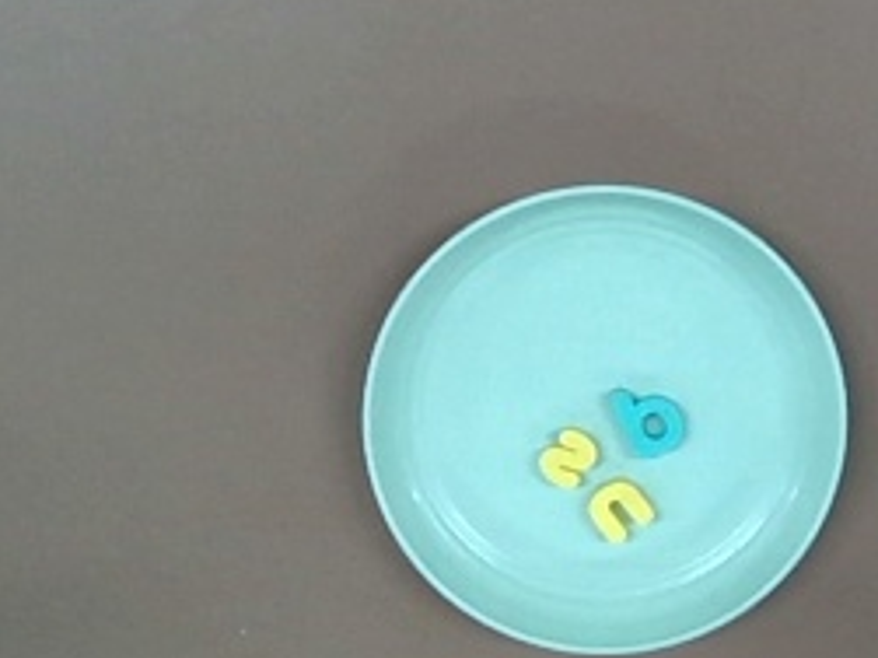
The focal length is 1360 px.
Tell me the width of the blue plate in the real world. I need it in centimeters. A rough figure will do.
20 cm
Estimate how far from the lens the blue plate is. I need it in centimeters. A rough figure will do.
58 cm
